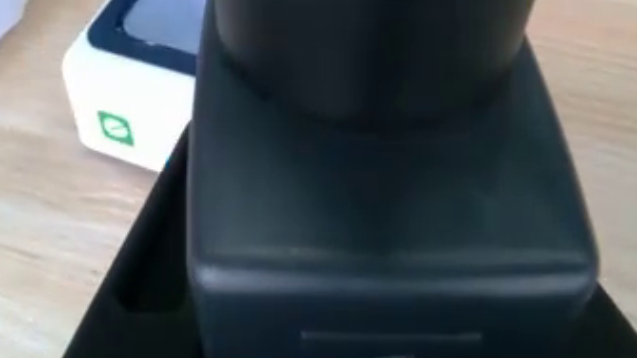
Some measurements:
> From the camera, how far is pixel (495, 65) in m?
0.069
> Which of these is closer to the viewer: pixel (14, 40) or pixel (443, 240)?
pixel (443, 240)
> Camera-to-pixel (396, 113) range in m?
0.067
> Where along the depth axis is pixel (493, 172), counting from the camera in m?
0.068
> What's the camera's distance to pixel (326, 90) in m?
0.066
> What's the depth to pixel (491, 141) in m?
0.070
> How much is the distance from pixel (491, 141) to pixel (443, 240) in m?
0.014
